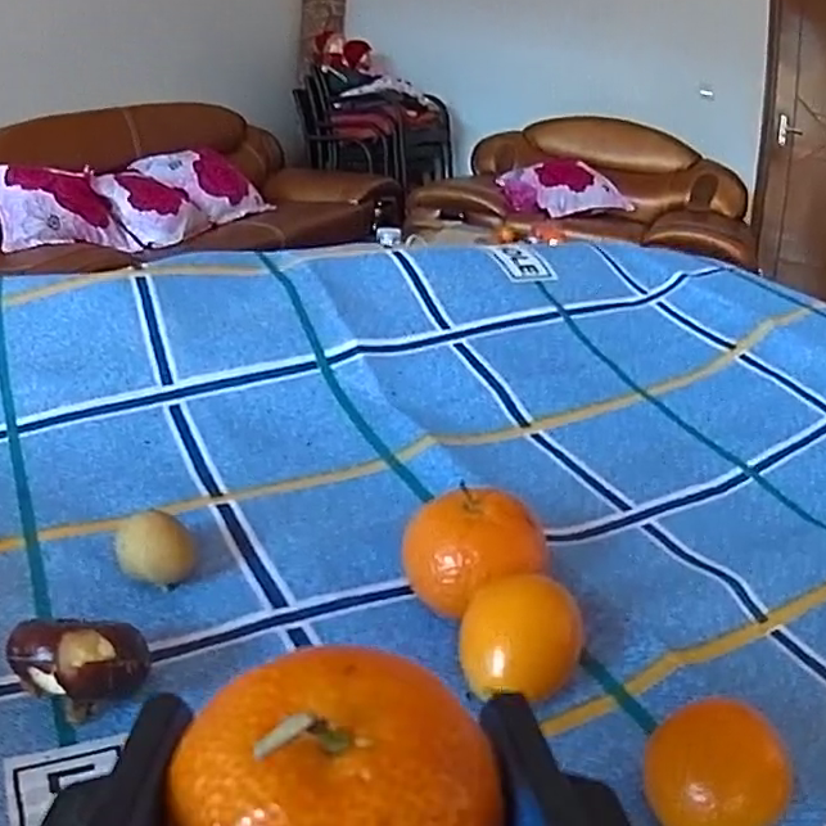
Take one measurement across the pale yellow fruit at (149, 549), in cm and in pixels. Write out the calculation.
True span ≈ 2.9 cm
Opposite edges: (113, 549), (197, 549)
Apparent span = 197 - 113 = 84 px
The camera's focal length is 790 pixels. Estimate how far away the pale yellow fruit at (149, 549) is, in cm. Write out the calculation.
Depth = focal length * true span / apparent span = 790 * 2.9 / 84 = 27.3 cm
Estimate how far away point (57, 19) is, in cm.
258.8
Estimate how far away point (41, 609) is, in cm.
25.8
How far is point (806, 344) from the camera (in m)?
0.390
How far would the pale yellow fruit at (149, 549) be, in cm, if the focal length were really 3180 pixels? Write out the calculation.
Depth = focal length * true span / apparent span = 3180 * 2.9 / 84 = 109.8 cm
